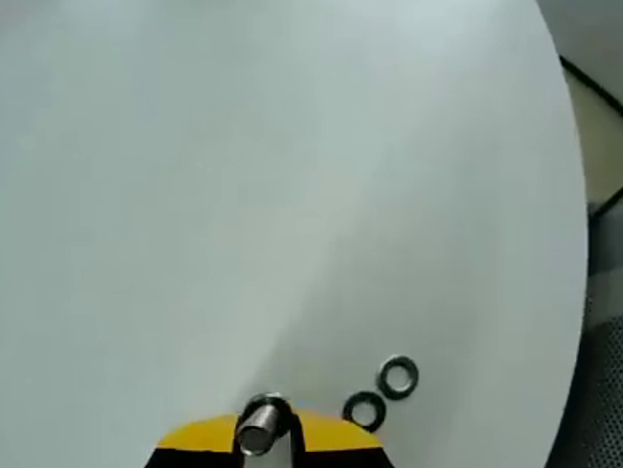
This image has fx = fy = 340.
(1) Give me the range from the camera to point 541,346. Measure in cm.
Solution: Somewhere near 14.8cm.
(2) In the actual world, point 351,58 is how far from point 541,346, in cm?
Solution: approx 21.7cm
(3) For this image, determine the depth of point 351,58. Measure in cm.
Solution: I'd estimate 22.2cm.
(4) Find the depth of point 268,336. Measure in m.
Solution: 0.145m.
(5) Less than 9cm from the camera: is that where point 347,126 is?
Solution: no
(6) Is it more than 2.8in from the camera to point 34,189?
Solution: yes
